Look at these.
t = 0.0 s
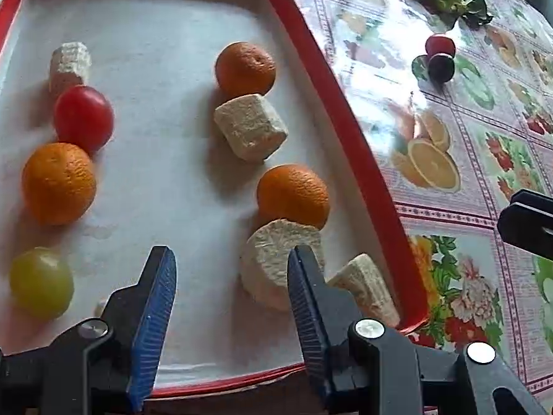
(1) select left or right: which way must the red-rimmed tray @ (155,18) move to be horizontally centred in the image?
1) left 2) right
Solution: 2
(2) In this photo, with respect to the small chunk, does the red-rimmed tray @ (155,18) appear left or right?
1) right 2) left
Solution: 2
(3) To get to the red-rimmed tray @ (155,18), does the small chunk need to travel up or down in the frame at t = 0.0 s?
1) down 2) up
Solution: 2
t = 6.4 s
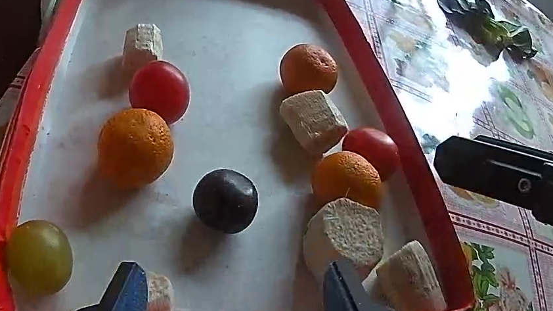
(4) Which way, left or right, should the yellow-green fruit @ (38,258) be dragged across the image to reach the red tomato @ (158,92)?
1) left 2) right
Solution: 2
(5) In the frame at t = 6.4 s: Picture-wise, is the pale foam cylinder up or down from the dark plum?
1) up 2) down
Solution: 1
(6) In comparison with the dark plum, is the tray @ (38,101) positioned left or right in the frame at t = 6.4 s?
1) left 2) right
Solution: 1
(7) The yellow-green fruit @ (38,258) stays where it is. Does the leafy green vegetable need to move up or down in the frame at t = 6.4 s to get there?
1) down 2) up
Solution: 1
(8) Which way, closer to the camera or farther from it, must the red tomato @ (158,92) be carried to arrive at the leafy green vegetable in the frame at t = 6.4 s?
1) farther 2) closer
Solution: 1
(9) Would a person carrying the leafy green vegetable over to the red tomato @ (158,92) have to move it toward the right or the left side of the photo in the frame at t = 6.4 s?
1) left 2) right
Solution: 1
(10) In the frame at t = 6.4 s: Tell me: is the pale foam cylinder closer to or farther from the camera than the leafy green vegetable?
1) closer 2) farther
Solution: 1
